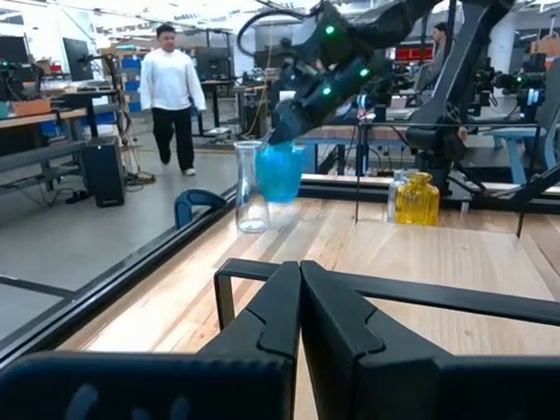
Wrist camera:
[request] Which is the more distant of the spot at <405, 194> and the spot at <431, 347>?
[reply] Farther: the spot at <405, 194>
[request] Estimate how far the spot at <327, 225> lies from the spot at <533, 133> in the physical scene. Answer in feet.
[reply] That's roughly 5.2 feet.
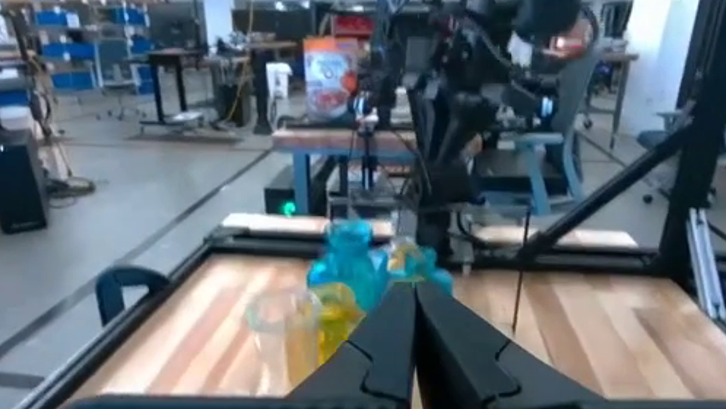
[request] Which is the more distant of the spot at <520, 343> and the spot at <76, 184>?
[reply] Farther: the spot at <76, 184>
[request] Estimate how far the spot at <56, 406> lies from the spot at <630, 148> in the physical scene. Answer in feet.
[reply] That's roughly 16.9 feet.
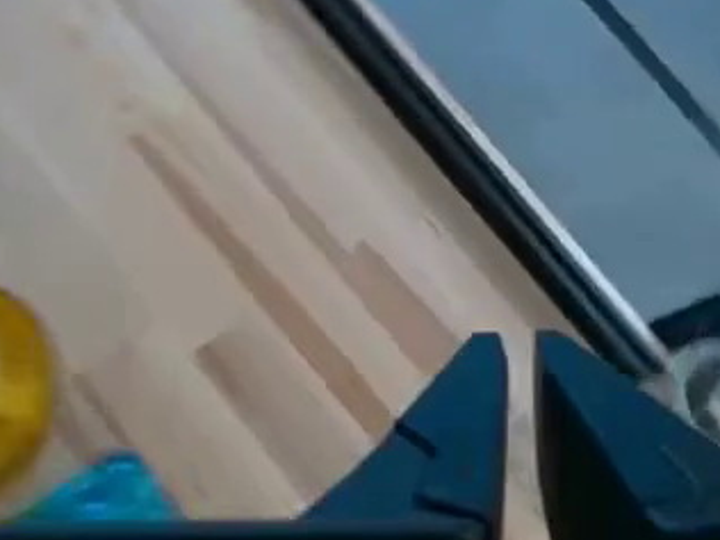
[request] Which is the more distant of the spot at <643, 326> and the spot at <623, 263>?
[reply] Farther: the spot at <623, 263>
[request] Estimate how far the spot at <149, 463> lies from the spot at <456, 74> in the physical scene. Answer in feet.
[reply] That's roughly 4.7 feet.
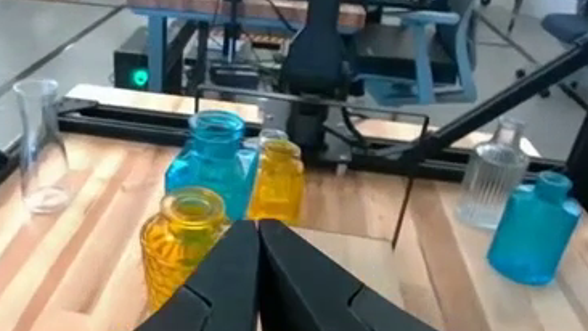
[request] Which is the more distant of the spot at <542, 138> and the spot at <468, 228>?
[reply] Farther: the spot at <542, 138>
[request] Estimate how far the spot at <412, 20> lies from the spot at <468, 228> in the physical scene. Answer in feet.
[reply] That's roughly 4.6 feet.
